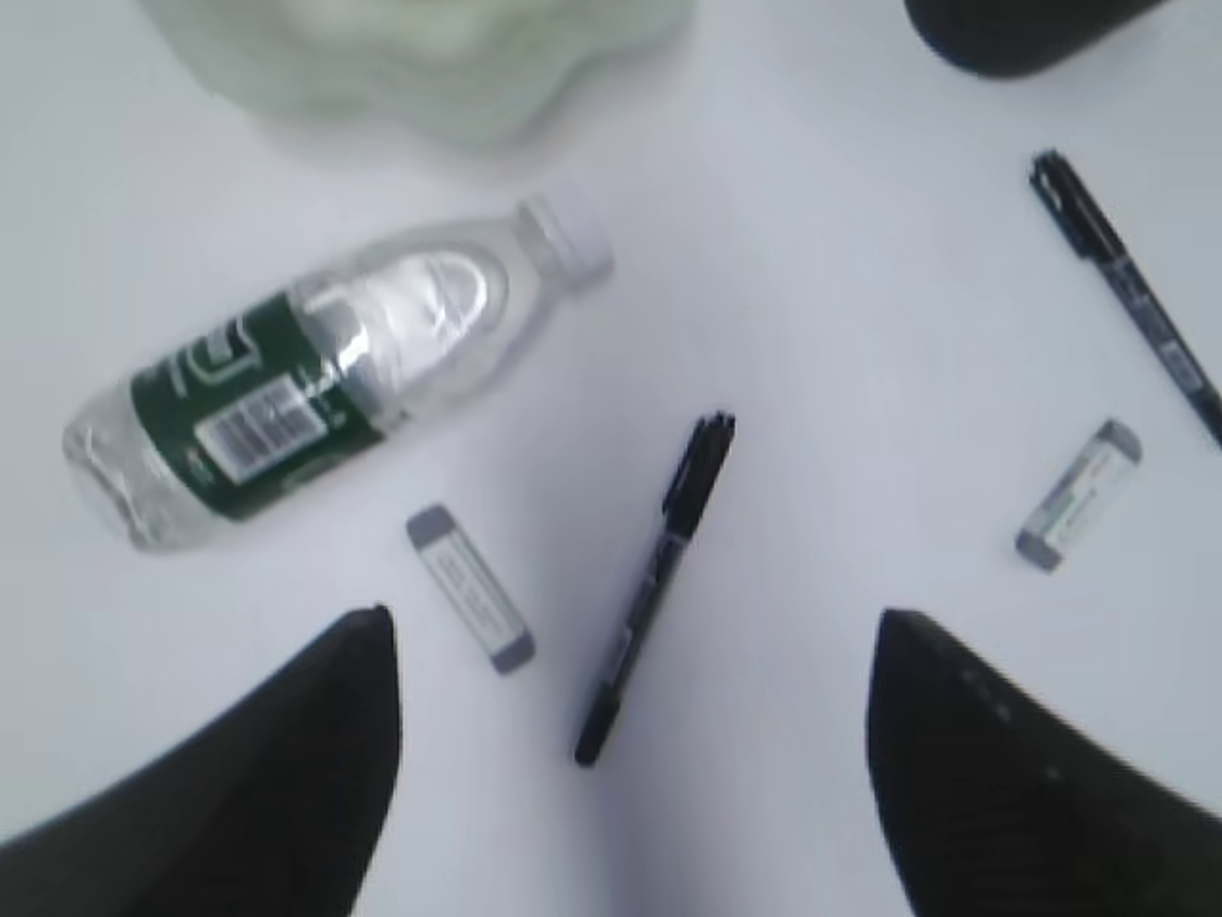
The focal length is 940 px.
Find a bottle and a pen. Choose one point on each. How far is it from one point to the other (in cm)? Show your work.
Bottle: at (396, 333), depth ≈ 28.8 cm
Pen: at (694, 486), depth ≈ 33.4 cm
Difference across the image ≈ 10.8 cm
Depth difference = 33.4 − 28.8 = 4.6 cm
Distance = √(difference across the image² + depth difference²) = √(10.8² + 4.6²) = 11.7 cm
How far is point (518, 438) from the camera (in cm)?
33.6
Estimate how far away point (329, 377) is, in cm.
27.5
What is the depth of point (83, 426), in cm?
27.9
